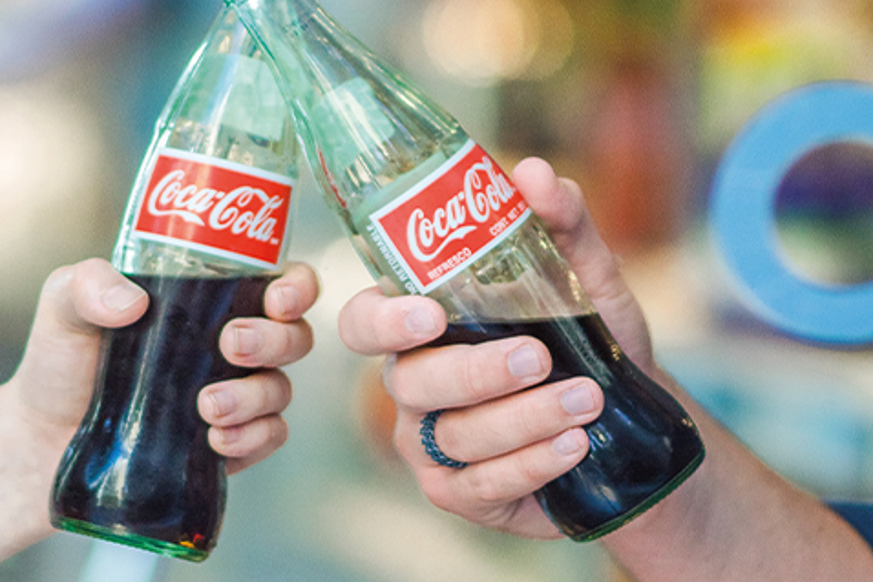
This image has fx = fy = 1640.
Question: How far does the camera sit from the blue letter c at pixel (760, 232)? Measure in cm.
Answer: Around 94.4 centimetres

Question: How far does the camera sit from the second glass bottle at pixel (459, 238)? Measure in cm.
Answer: Around 55.7 centimetres

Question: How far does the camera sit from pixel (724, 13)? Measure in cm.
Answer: Around 125.7 centimetres

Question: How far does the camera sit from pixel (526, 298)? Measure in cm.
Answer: Around 58.8 centimetres

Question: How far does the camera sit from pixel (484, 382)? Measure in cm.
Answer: Around 56.0 centimetres

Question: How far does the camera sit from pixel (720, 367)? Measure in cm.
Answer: Around 126.3 centimetres

